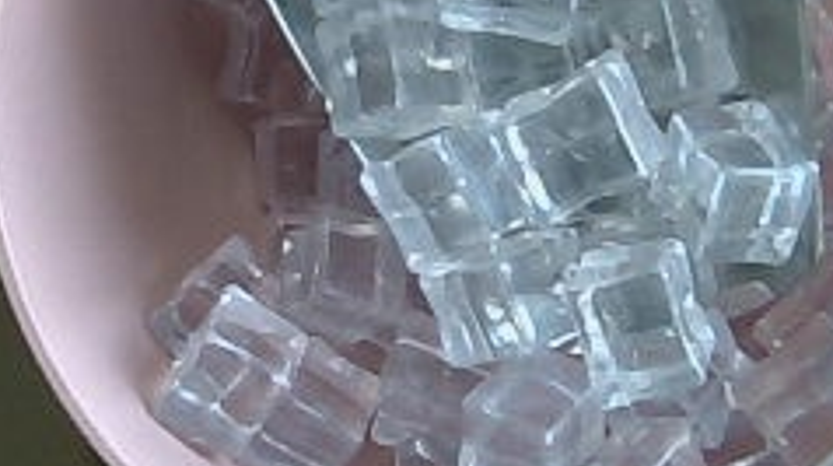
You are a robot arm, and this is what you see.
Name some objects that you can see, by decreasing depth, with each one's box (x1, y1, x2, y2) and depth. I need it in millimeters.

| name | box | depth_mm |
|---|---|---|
| clear ice cube | [360, 123, 525, 270] | 299 |
| clear ice cube | [315, 0, 476, 140] | 299 |
| clear ice cube | [564, 238, 721, 406] | 295 |
| clear ice cube | [497, 53, 665, 221] | 292 |

